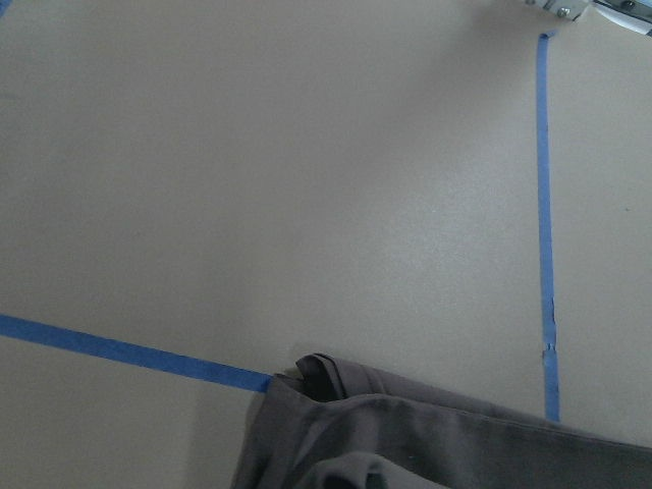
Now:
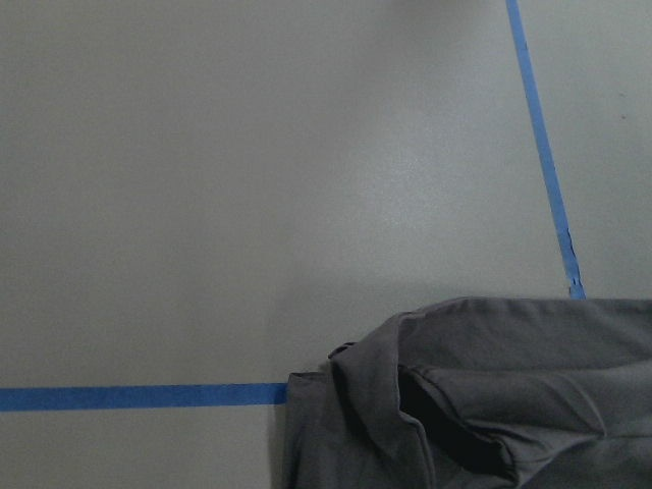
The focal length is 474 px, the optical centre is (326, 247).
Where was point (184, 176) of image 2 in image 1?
[216, 177]
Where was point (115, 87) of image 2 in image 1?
[176, 91]
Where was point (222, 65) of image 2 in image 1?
[271, 91]
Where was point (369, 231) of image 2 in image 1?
[367, 259]
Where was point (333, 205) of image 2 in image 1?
[340, 229]
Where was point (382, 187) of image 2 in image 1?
[388, 224]
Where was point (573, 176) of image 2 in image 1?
[567, 251]
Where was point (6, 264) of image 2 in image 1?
[48, 218]
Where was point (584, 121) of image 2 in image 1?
[588, 204]
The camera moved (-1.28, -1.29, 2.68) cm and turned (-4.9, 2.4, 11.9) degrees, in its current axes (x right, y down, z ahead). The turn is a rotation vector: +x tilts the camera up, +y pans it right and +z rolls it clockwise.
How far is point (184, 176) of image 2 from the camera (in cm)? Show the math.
In image 1: (216, 177)
Lens distortion: small
Without the rotation = (216, 177) rotated by (4.9, -2.4, -11.9) degrees = (177, 161)
Parallax in y = 161 − 176 = -15 px
Pixels from centre = 161 − 247 = -86 px
Depth = (focal length × move down − pixels from centre × move ahead) / parallax = (474 × (-1.29) − (-86) × 2.68) / (-15) = (-611.46 − (-230.48)) / (-15) = -380.98 / (-15) = 25.4 cm
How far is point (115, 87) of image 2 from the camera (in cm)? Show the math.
In image 1: (176, 91)
Lens distortion: small
Without the rotation = (176, 91) rotated by (4.9, -2.4, -11.9) degrees = (114, 81)
Parallax in y = 81 − 87 = -6 px, too small to triangulate
Estimated depth ≈ 27.4 cm
